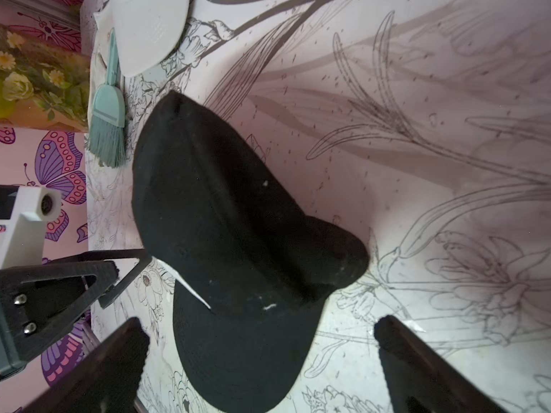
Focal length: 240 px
In the tool frame, the teal brush is offset from the fingertips by 25.3 cm left, 0.1 cm up and 33.2 cm forward.
In the tool frame, the white cap is offset from the fingertips by 12.3 cm left, 14.1 cm up and 25.7 cm forward.
